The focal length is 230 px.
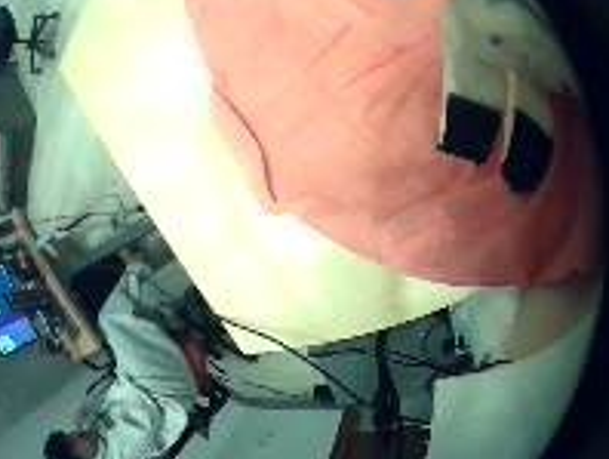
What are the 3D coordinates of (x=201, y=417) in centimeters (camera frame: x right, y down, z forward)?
(-39.2, 93.0, 85.1)

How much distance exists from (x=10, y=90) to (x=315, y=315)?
3.54 meters

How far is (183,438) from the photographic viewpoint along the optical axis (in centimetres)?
79.0

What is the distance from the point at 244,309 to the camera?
0.38m

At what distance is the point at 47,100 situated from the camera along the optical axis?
3.403 ft

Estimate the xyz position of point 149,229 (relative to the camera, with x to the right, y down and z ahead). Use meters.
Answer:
(-0.828, -0.001, 1.056)

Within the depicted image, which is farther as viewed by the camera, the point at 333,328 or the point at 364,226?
the point at 333,328

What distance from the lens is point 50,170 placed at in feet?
4.50

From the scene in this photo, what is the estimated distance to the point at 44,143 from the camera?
1242mm

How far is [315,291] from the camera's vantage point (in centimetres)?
33.6

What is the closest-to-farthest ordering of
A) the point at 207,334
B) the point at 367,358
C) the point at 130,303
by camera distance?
1. the point at 367,358
2. the point at 130,303
3. the point at 207,334

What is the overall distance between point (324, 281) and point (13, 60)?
13.277 feet

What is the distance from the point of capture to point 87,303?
3.803 feet

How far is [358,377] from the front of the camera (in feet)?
2.00

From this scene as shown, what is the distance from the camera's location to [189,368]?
2.757 feet

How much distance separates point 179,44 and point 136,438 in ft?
4.14

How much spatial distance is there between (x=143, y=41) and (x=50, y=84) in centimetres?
233.0

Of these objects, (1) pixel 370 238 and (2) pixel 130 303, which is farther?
(2) pixel 130 303

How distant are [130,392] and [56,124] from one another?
7.745 ft

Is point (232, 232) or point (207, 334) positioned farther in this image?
point (207, 334)

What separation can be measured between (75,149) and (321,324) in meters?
2.23

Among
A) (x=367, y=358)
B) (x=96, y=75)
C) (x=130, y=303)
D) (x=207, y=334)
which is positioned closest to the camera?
(x=96, y=75)

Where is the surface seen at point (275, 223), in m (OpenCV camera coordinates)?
(-0.037, -0.008, 0.310)
